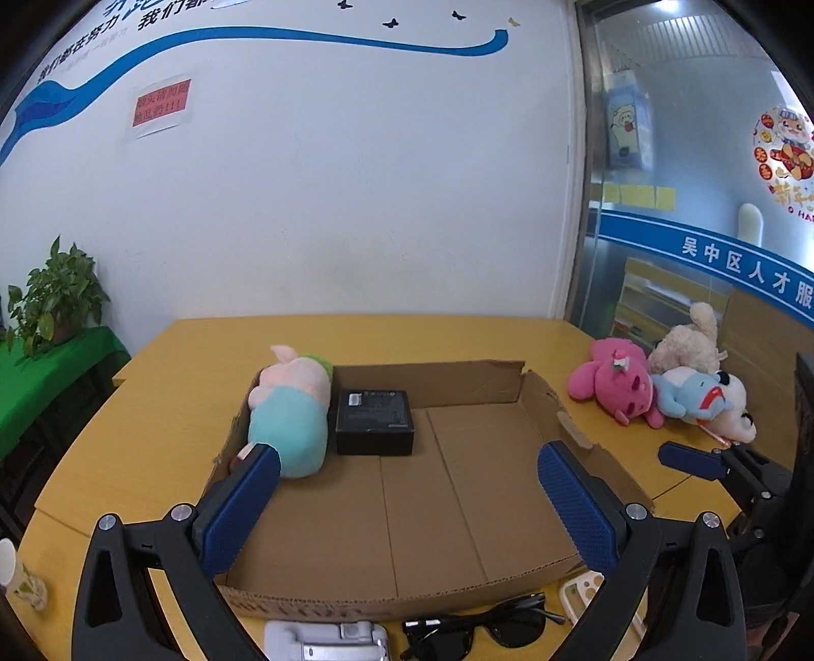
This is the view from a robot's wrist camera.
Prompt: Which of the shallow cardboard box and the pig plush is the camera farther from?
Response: Depth comparison of the shallow cardboard box and the pig plush: the farther is the shallow cardboard box.

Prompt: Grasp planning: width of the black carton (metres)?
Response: The physical width of the black carton comes out to 0.106 metres.

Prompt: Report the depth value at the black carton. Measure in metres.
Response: The distance between the lens and the black carton is 0.408 metres.

